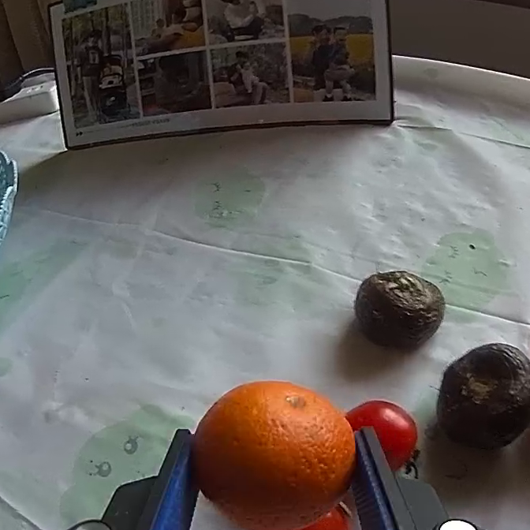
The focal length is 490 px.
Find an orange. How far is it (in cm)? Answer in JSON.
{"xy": [272, 450], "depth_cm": 10.1}
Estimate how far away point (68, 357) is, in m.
0.225
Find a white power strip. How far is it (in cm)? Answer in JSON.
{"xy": [35, 101], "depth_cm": 49.1}
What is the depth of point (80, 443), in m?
0.189
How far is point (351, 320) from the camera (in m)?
0.224
